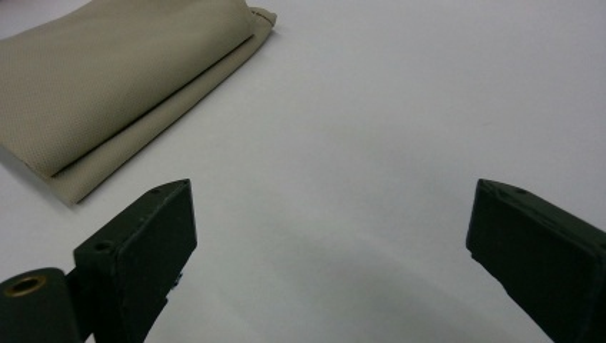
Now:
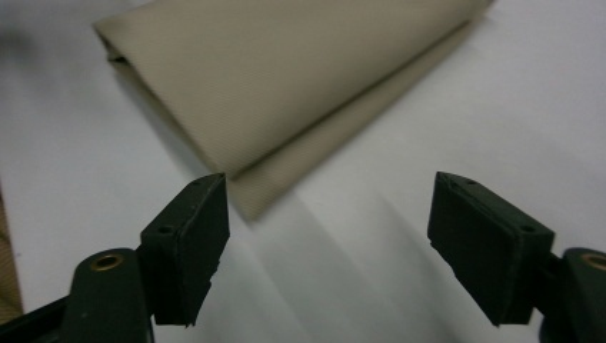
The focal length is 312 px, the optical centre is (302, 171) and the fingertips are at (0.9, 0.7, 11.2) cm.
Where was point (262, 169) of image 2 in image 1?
[80, 164]
